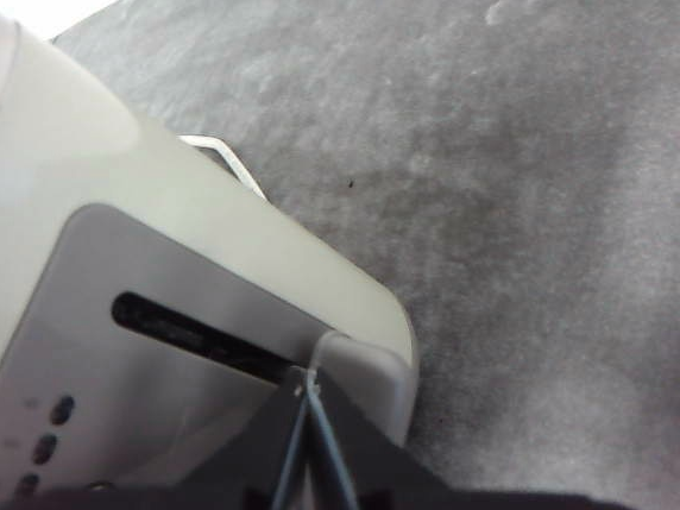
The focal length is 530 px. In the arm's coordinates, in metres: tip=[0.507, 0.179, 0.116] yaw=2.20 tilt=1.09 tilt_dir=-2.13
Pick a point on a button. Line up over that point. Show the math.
Button: pixel (365, 376)
Where the gripper would land: (463, 492)
Error right in the image ≈ -0.004 m
Error up in the image ≈ 0.023 m
Image right, in the arm's axes = (cos(yaw), sin(yaw)) = (cos(2.20), sin(2.20)) = (-0.589, 0.808)
Image up, in the arm's axes = (-sin(yaw), cos(yaw)) = (-0.808, -0.589)
Move = error right * image right + error up * image up = -0.004 * (-0.589, 0.808) + 0.023 * (-0.808, -0.589) = (-0.016, -0.017) m
Target = tip + move = (0.507, 0.179) + (-0.016, -0.017) = (0.491, 0.162) m
Length of the move = sqrt((-0.016)^2 + (-0.017)^2) = 0.023 m
Already lined up (within 0.02 m)? 0.023 >= 0.02, so no
